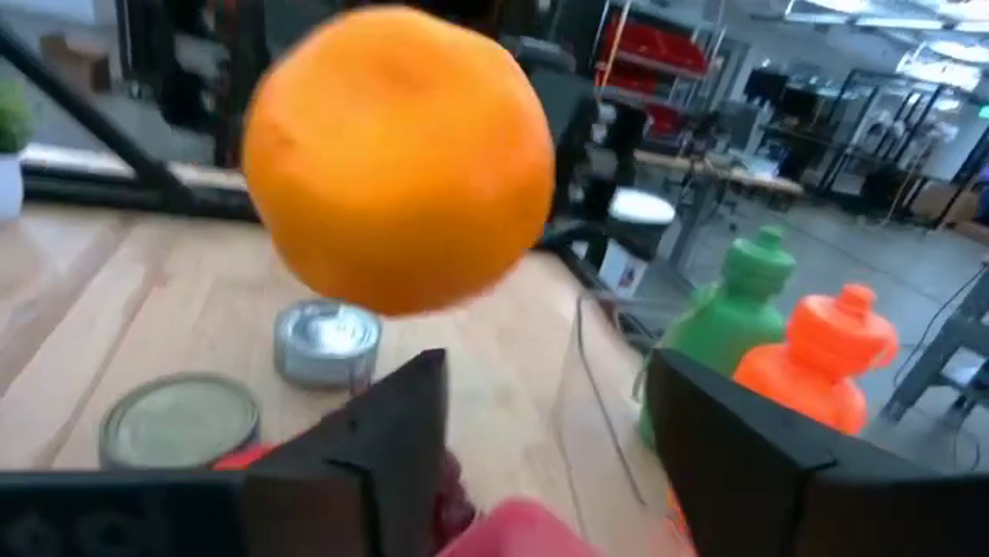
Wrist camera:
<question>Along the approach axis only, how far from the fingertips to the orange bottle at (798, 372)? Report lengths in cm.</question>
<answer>16.2cm</answer>
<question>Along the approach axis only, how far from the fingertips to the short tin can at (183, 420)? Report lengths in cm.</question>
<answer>14.4cm</answer>
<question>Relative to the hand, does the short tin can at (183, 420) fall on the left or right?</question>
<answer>left</answer>
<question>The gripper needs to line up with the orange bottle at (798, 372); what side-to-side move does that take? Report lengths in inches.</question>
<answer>6.6in right</answer>
